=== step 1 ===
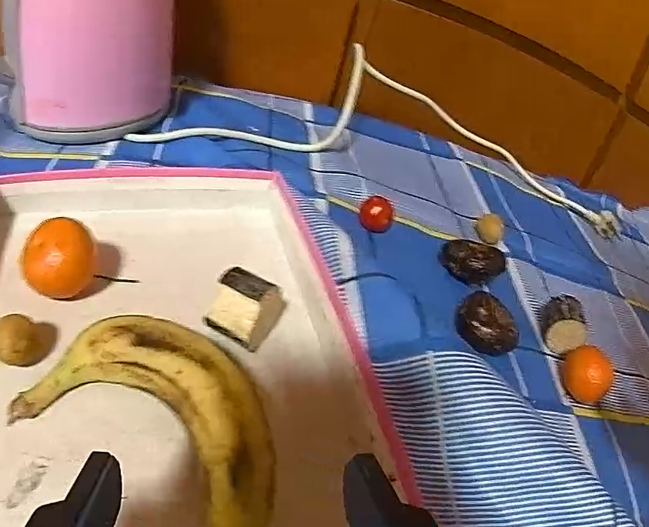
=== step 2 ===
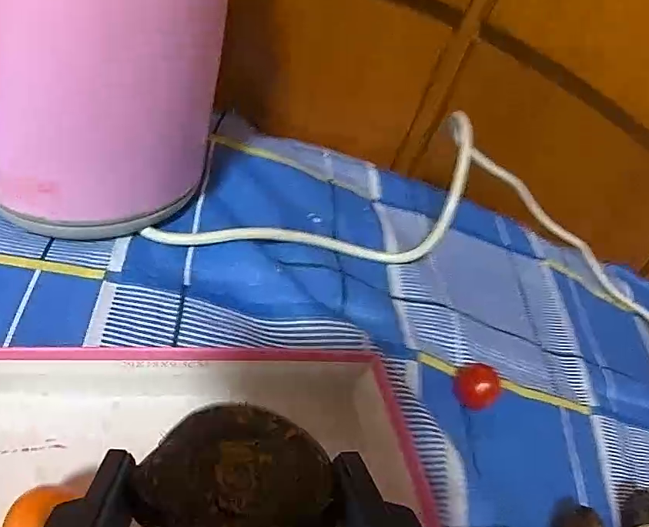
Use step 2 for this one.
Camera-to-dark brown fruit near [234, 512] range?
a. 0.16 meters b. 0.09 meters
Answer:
b
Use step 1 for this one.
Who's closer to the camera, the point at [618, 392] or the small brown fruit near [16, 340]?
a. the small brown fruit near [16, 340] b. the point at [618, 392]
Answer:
a
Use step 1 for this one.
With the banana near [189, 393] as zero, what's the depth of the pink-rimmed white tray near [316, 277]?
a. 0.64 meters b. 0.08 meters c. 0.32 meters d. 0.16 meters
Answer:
b
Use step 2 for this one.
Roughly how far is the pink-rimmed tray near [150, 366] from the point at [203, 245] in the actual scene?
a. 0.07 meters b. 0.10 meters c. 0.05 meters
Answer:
b
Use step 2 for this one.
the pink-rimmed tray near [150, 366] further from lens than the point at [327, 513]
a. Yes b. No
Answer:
a
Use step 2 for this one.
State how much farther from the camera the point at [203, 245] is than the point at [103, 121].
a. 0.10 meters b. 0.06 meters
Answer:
b
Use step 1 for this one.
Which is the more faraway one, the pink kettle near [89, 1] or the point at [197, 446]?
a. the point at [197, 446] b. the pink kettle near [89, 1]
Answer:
b
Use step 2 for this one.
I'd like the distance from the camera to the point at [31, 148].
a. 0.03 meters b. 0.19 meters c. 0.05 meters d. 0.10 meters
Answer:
b
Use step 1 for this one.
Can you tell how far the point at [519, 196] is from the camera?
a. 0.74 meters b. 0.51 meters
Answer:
b
